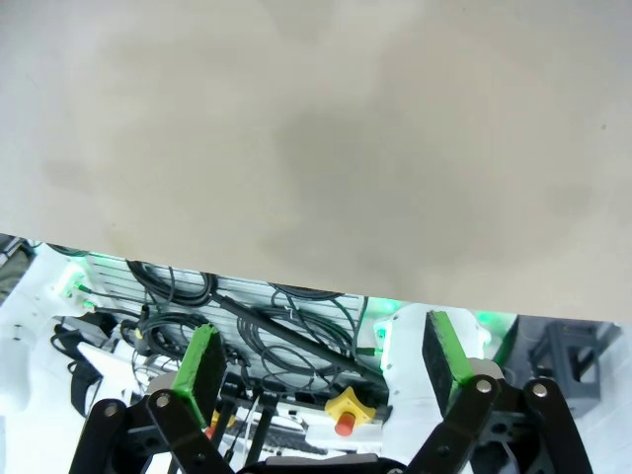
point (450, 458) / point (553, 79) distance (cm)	19.4
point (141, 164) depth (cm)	26.9
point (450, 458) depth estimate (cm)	6.7
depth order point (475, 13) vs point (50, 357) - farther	point (50, 357)
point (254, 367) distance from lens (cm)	78.2
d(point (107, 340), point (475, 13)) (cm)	101.4
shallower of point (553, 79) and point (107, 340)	point (553, 79)
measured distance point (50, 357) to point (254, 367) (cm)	319.9
